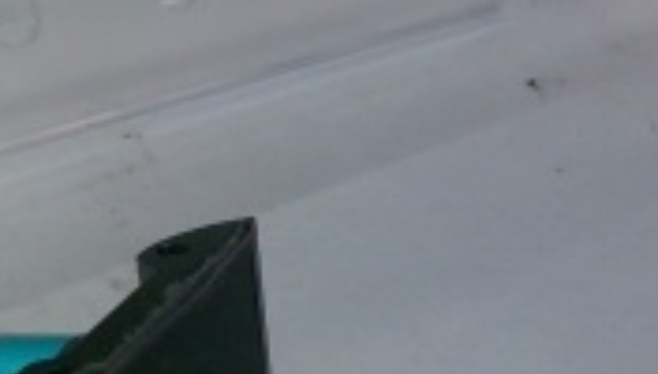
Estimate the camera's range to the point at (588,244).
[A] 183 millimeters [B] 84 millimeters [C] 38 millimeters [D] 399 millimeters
A
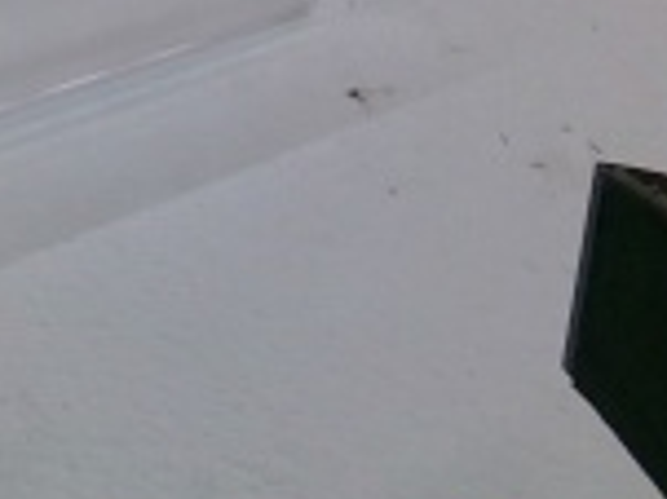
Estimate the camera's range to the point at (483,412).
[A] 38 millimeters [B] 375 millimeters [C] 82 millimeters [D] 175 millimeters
D
